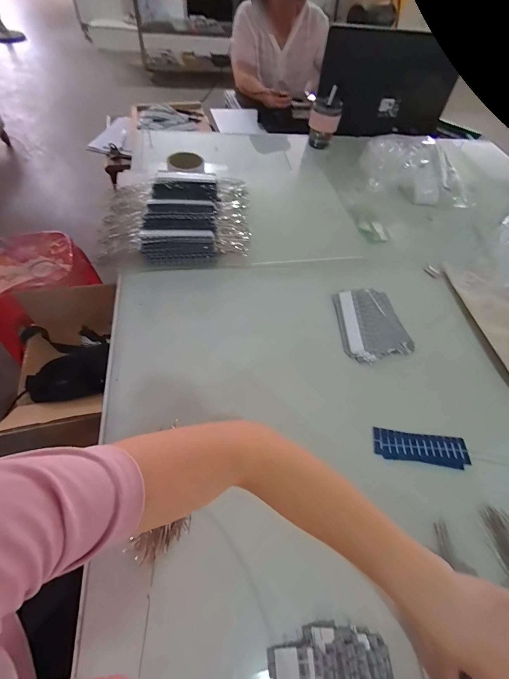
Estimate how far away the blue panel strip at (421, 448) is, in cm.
43.6
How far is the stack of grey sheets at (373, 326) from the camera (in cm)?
55.0
